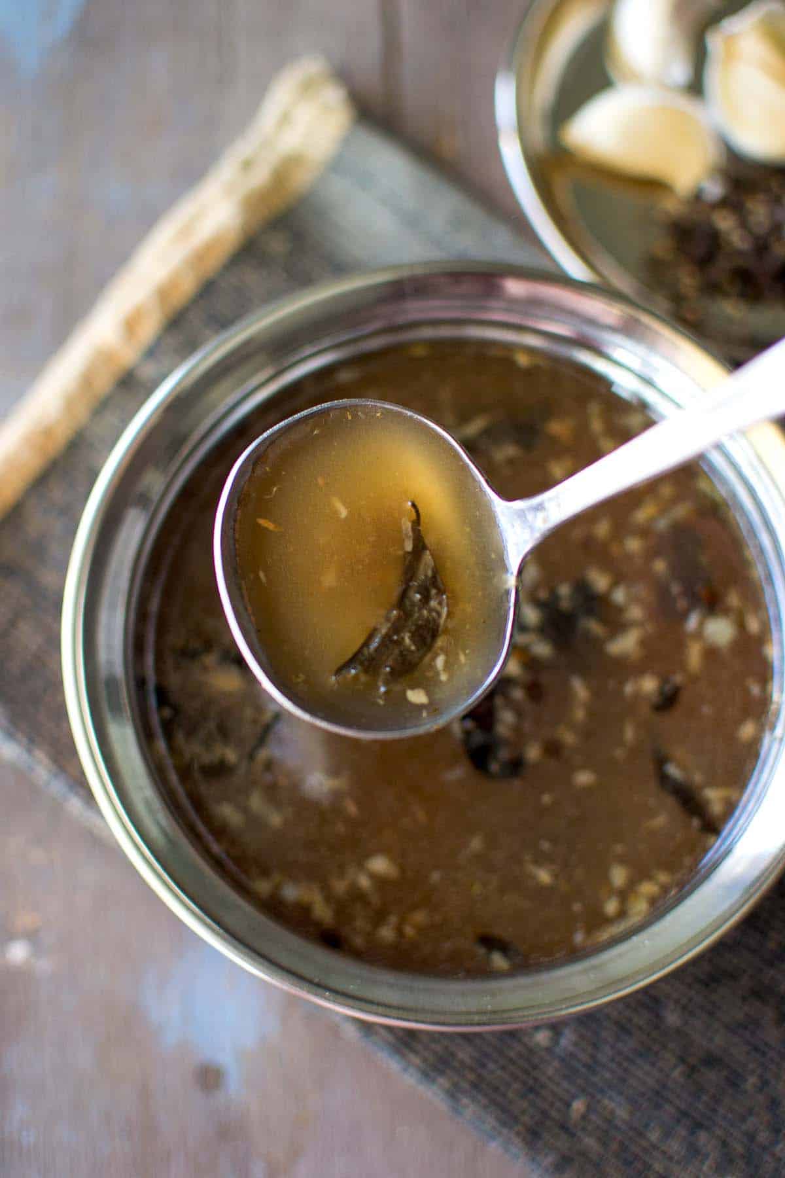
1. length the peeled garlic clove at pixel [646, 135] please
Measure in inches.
1.3 inches
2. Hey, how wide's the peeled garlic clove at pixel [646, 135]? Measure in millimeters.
18 millimeters
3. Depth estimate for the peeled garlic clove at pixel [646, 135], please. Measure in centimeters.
31.7 centimeters
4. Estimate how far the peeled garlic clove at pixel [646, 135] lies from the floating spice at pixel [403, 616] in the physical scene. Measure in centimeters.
12.5 centimeters
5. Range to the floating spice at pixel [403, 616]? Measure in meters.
0.256 meters
